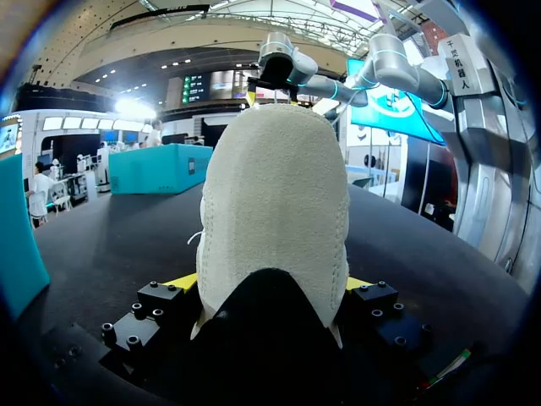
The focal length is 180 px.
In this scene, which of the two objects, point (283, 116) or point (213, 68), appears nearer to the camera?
point (283, 116)

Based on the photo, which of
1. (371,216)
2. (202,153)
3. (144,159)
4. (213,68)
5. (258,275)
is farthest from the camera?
(213,68)

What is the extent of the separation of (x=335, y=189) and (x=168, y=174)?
1.578 ft

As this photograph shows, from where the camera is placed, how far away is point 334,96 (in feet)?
2.047

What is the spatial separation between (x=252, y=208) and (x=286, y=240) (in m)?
0.019

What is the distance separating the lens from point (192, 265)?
0.537ft

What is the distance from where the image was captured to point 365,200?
459 millimetres

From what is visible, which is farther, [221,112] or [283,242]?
[221,112]

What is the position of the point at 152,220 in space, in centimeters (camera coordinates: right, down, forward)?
(-20.3, 2.3, 26.4)

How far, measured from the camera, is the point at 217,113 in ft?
16.185

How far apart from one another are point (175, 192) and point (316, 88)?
62.5 cm

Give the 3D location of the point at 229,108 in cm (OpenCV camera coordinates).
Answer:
(-123.8, -310.3, 492.8)

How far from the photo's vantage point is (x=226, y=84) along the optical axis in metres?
4.609

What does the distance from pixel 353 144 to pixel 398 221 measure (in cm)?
443.5

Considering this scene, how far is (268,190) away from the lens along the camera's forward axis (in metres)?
0.072

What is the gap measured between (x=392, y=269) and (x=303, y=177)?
170 mm

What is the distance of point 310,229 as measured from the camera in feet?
0.237

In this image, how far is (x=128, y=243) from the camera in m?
0.182

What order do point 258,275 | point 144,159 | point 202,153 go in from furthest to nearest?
1. point 202,153
2. point 144,159
3. point 258,275

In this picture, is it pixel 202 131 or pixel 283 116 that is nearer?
pixel 283 116

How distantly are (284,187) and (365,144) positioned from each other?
432.1cm

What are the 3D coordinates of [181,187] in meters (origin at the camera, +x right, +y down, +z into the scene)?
(-0.252, -0.058, 0.470)

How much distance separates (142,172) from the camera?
426 millimetres
